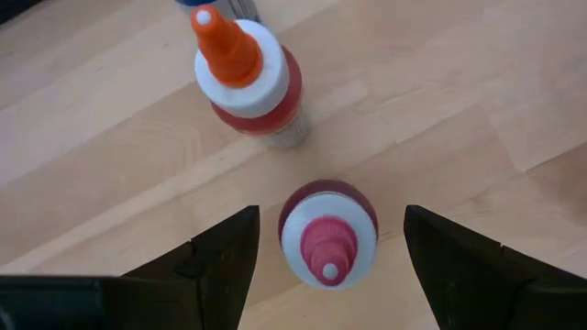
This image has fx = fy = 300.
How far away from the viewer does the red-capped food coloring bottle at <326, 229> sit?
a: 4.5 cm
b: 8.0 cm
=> b
